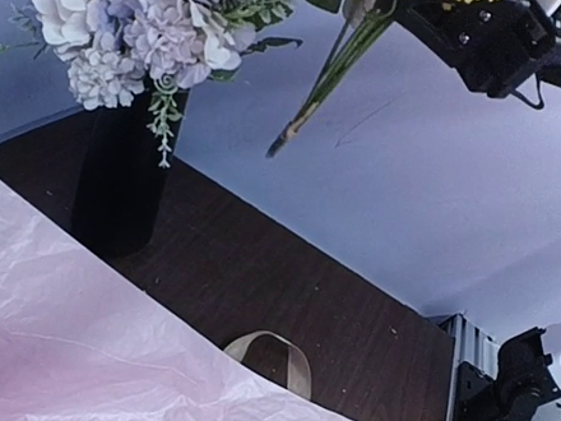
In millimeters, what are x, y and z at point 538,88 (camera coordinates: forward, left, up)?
(475, -332, 166)

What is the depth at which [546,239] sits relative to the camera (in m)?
0.550

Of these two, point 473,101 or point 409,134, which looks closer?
point 473,101

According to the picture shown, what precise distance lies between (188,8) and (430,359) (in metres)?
0.525

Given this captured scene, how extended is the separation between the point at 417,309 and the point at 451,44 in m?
0.531

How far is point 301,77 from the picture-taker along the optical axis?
0.605 meters

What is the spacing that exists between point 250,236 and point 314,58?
0.879 ft

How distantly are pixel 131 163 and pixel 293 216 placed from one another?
345 mm

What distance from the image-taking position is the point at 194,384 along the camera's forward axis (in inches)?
13.32

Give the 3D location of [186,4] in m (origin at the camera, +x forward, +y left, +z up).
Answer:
(0.196, 0.047, 0.103)

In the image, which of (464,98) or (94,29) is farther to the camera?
(464,98)

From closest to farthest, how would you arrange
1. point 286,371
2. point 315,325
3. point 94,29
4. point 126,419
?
point 94,29 → point 126,419 → point 286,371 → point 315,325

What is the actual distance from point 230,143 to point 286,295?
284 millimetres

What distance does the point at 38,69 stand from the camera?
0.552 m

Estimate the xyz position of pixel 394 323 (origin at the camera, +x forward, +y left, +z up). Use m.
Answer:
(0.571, -0.160, -0.156)

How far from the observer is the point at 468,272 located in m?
0.619

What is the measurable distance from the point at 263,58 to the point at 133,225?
322mm

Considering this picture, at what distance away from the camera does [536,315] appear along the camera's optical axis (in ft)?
1.964

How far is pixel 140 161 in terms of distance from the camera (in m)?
0.404

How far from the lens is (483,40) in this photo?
8.99 inches

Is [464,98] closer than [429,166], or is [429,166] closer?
[464,98]

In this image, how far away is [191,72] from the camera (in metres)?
0.212

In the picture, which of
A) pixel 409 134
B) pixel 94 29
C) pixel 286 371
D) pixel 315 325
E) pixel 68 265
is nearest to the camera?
pixel 94 29
